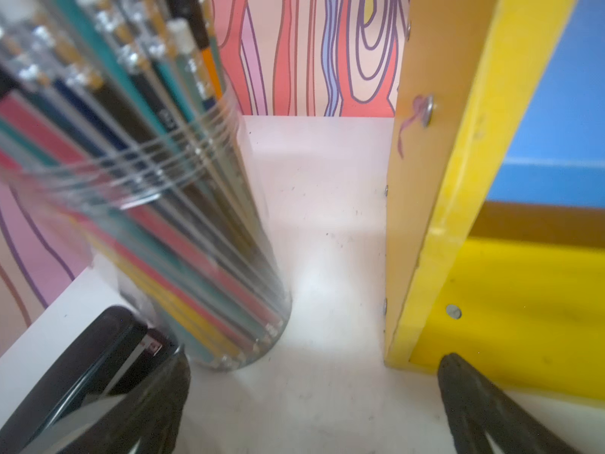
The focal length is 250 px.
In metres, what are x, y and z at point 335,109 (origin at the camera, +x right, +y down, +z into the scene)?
(0.057, -0.190, 0.433)

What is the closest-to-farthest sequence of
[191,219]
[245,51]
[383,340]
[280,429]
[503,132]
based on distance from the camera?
1. [503,132]
2. [191,219]
3. [280,429]
4. [383,340]
5. [245,51]

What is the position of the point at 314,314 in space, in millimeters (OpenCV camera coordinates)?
(10, 62, 194)

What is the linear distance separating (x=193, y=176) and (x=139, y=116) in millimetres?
22

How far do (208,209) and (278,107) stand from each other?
1.323ft

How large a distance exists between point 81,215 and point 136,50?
0.164 feet

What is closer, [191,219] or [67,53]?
[67,53]

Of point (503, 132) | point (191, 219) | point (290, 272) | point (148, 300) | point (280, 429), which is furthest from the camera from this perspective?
point (290, 272)

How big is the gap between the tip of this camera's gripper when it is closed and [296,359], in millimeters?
87

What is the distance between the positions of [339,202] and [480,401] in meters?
0.215

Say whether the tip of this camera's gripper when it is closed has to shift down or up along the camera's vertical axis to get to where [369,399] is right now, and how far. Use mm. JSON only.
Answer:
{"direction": "down", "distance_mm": 49}

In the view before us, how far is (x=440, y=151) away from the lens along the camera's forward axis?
0.071 metres

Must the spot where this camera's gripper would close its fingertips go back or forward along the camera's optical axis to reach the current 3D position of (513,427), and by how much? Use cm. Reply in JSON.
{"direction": "back", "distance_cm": 3.5}

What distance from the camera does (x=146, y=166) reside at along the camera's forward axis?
0.253 ft

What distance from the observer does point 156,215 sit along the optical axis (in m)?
0.088

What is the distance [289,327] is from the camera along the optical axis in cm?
19.0

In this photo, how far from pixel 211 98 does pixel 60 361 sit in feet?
0.541

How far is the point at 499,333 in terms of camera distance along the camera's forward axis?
158mm

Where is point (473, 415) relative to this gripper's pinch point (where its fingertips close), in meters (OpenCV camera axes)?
(0.048, 0.005, -0.020)

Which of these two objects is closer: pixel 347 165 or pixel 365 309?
pixel 365 309

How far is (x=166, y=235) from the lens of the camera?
0.095 meters

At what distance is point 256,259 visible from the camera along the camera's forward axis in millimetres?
139

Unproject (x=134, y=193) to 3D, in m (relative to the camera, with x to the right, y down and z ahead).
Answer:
(-0.051, -0.010, 0.080)

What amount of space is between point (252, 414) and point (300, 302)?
74 millimetres

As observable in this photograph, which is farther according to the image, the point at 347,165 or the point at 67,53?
the point at 347,165

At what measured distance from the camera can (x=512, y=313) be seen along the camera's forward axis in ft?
0.540

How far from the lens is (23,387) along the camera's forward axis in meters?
0.188
